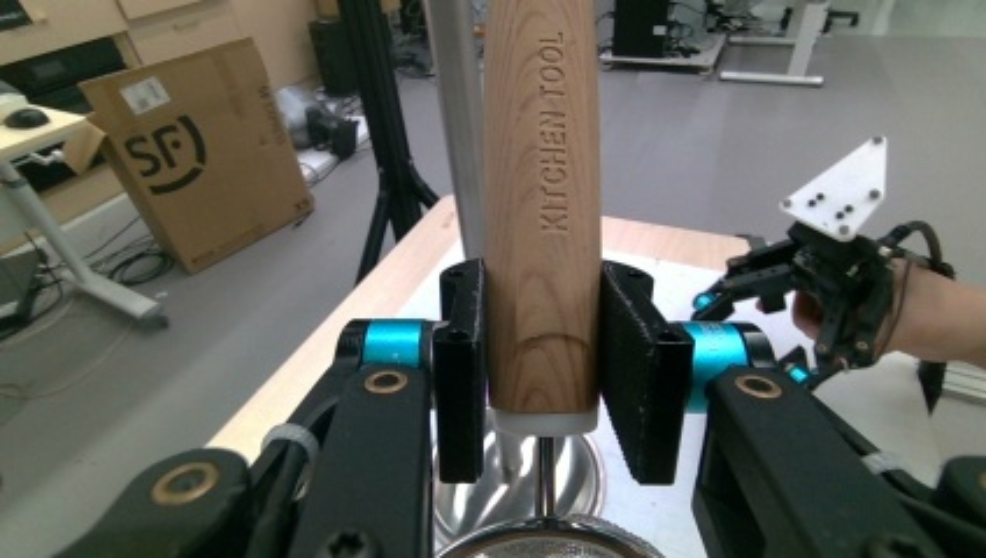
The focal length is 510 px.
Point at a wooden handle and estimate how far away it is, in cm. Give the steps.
Location: (542, 256)
Edge pixels: (484, 208), (598, 208)
Size in pixels = 598 - 484 = 114 px
Actual size ≈ 2.3 cm
Depth = focal length * actual size / size in pixels = 510 * 2.3 / 114 = 10.3 cm
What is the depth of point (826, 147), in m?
2.174
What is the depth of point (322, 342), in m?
0.564
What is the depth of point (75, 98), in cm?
208.5
